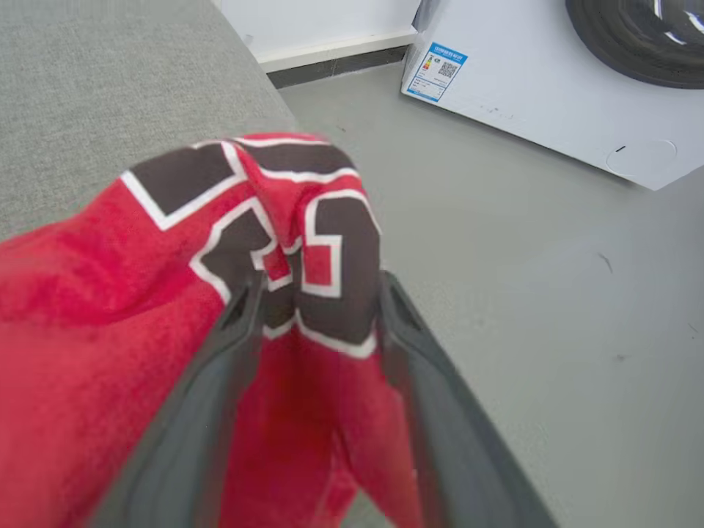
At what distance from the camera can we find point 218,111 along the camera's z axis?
0.192m

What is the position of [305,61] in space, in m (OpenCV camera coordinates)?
(-0.087, -0.381, 0.654)

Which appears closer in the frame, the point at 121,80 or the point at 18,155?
the point at 18,155

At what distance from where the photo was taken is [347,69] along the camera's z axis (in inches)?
29.22

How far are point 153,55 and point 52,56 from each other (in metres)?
0.052

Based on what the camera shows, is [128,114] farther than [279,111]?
No

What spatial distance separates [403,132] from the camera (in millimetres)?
735

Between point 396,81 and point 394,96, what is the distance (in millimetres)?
48

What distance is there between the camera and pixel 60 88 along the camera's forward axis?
159mm

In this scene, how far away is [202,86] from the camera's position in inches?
7.74

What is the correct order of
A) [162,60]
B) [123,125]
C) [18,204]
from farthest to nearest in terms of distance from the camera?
[162,60] > [123,125] > [18,204]

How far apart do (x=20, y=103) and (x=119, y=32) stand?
0.257ft

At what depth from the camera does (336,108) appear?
0.714 m

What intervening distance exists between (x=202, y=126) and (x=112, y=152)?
0.156ft

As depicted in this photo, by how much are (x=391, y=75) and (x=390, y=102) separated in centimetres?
8.5

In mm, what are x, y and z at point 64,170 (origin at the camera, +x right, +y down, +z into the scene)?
(-126, -41, 141)

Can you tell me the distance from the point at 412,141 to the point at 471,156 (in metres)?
0.118

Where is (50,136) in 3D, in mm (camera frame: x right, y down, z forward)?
(-138, -59, 146)

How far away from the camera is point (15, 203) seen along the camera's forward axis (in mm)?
128

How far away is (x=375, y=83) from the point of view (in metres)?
0.771

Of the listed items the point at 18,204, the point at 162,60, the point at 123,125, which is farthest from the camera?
the point at 162,60

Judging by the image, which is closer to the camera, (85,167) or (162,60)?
(85,167)

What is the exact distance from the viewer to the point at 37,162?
13.8 centimetres
